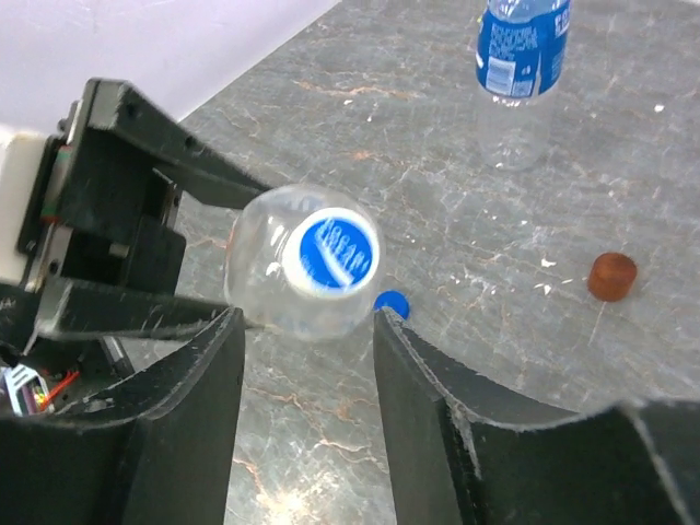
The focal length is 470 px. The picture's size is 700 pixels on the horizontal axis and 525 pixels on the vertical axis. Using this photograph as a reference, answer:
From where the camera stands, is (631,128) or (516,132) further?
(631,128)

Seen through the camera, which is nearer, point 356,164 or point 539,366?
point 539,366

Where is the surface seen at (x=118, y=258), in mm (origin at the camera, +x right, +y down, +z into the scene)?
(-111, -2, 218)

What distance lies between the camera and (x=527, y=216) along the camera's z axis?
0.444m

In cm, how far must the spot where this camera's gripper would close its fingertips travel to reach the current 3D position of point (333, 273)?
1.6

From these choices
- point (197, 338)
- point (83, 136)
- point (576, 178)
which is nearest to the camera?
point (197, 338)

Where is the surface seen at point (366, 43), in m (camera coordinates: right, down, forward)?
(0.022, -0.296, 0.640)

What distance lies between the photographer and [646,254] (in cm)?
40.0

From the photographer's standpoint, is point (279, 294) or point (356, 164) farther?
point (356, 164)

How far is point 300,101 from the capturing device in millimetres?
612

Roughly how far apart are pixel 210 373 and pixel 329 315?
9.0 centimetres

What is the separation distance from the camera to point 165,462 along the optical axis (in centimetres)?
6.7

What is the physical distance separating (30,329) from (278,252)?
333 mm

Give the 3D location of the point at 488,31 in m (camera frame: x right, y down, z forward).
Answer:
(0.102, -0.171, 0.357)

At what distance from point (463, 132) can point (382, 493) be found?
364mm

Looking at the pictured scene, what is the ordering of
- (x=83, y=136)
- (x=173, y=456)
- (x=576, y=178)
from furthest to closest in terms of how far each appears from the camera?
(x=576, y=178) → (x=83, y=136) → (x=173, y=456)

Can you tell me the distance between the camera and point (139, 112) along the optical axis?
0.608ft

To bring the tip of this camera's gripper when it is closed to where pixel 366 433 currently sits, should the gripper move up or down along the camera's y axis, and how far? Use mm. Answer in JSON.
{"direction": "down", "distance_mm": 119}

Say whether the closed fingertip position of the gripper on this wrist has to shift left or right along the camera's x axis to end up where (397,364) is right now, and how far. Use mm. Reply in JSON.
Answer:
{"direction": "right", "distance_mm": 23}

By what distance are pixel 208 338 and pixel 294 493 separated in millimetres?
301

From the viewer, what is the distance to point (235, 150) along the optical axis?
591 mm

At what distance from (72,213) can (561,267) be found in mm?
370

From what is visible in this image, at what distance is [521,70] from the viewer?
368mm

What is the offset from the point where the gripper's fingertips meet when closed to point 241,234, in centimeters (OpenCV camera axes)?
(-3.2, -2.9, 4.2)

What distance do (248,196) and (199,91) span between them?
0.588 metres

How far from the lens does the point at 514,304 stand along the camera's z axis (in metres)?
0.403

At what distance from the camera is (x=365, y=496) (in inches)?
13.88
